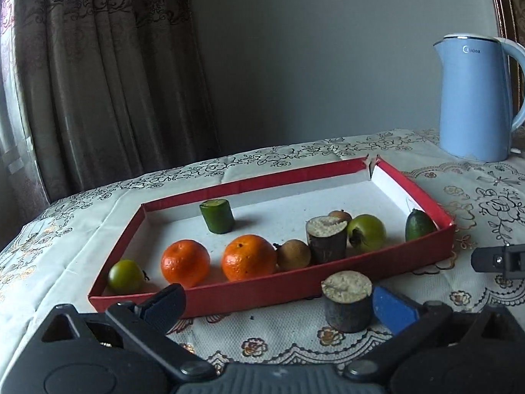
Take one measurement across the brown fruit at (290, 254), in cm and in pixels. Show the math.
Physical size ≈ 2.7 cm
Opposite edges: (277, 257), (310, 251)
Size in pixels = sqrt((310 - 277)^2 + (257 - 251)^2) = 34 px
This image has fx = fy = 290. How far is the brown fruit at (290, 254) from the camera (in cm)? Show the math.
Depth = focal length * physical size / size in pixels = 290 * 2.7 / 34 = 23.0 cm
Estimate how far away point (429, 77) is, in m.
0.849
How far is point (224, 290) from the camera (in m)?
0.192
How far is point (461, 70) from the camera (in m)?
0.374
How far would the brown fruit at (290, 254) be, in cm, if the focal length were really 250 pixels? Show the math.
Depth = focal length * physical size / size in pixels = 250 * 2.7 / 34 = 19.9 cm
